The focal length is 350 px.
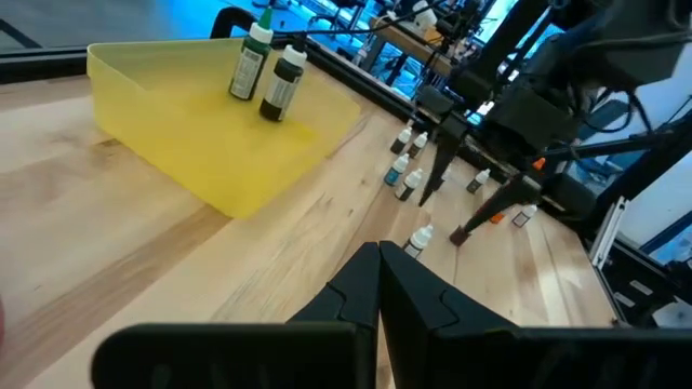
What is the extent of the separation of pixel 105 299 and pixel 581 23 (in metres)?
0.394

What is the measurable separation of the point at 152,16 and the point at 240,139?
2996mm

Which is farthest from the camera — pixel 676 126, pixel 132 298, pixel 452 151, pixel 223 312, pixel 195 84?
pixel 676 126

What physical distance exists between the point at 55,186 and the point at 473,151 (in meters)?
0.675

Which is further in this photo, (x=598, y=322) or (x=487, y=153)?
(x=598, y=322)

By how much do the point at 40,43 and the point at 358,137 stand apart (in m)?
2.127

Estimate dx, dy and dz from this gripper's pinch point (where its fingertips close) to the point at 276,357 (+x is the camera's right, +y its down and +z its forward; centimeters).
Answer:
(-1.7, -0.3, -7.4)

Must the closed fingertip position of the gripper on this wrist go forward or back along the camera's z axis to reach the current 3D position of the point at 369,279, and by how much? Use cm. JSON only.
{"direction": "back", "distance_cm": 3.1}

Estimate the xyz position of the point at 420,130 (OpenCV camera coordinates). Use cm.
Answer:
(14.9, -14.1, 72.7)

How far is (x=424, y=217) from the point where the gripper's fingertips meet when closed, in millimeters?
371

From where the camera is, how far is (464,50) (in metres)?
1.952

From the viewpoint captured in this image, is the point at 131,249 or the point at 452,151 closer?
the point at 131,249

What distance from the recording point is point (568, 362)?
3.5cm

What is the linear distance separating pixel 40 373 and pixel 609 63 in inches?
15.55

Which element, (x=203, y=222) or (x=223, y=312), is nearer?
(x=223, y=312)

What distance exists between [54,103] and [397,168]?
37.4 cm

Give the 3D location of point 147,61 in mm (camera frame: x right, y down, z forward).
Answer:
(-200, -137, 346)

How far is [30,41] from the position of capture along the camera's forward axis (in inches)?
69.59

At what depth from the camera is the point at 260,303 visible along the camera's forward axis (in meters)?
0.256

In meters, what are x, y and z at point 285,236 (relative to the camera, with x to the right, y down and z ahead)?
(-0.057, 0.035, 0.320)

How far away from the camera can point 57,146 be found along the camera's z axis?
0.905 ft

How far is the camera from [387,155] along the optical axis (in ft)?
1.869

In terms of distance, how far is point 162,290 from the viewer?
0.754 ft

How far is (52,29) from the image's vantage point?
1.939 meters

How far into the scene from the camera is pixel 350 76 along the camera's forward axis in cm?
76.2

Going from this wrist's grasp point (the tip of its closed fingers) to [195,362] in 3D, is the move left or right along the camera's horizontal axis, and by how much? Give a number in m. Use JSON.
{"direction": "left", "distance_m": 0.026}

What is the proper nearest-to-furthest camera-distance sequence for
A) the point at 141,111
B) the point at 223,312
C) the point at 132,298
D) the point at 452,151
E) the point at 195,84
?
the point at 132,298, the point at 223,312, the point at 141,111, the point at 452,151, the point at 195,84
